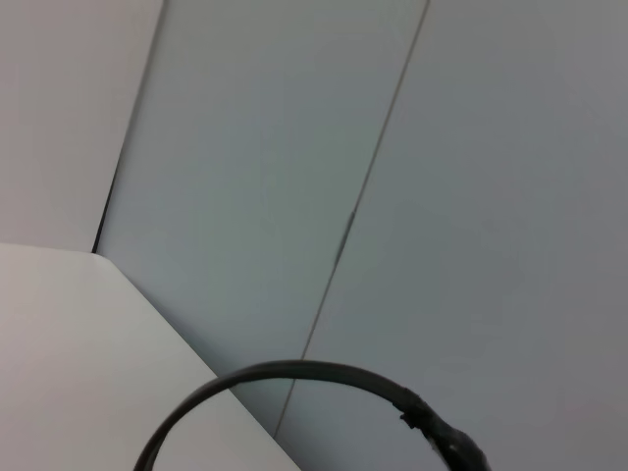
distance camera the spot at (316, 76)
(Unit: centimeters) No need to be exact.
53
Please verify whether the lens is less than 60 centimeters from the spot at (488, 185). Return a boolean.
True
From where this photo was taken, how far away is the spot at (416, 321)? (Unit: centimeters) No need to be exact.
44
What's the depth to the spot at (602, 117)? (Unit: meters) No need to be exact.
0.35
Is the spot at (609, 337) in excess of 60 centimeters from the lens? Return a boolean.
False
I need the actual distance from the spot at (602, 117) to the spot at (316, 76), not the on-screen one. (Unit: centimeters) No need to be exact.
26
